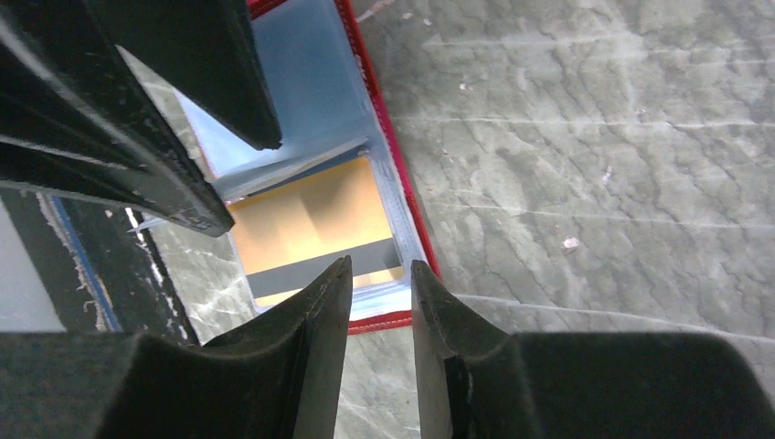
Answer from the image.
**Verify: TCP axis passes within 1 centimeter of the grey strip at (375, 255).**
No

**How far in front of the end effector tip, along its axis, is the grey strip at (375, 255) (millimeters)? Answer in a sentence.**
Measured along the approach axis, the fingertips are short of the grey strip at (375, 255) by 22 millimeters.

